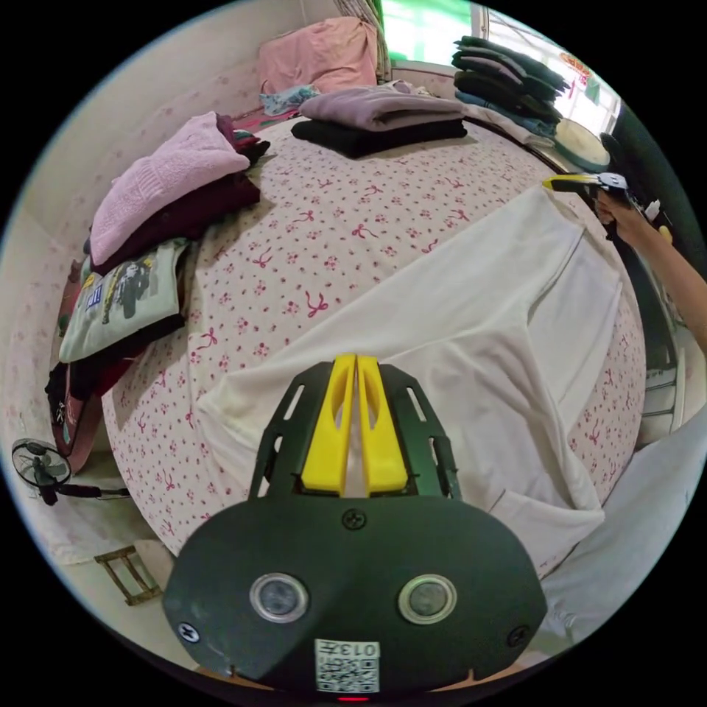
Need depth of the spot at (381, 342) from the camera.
0.185 metres or so.
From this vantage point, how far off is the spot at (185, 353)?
Around 0.207 metres.
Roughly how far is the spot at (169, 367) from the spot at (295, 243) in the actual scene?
Around 0.229 metres, point to point.
